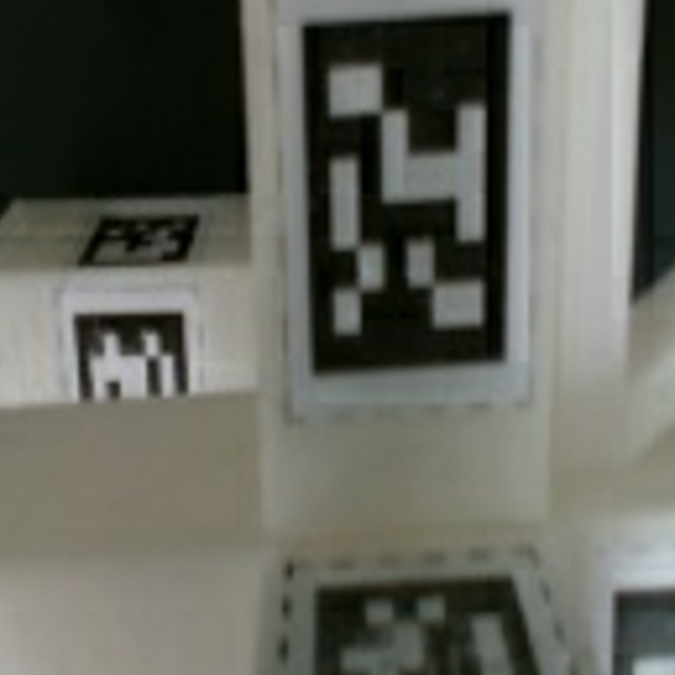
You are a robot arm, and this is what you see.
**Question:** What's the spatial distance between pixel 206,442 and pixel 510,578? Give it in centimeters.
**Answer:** 3.9

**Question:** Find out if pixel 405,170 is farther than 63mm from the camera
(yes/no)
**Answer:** yes

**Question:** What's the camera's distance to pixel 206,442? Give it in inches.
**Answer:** 3.8

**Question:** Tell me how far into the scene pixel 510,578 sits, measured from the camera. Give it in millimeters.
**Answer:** 76

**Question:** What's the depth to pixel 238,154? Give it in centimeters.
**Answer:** 18.3

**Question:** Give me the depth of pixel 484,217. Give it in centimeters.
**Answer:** 8.0

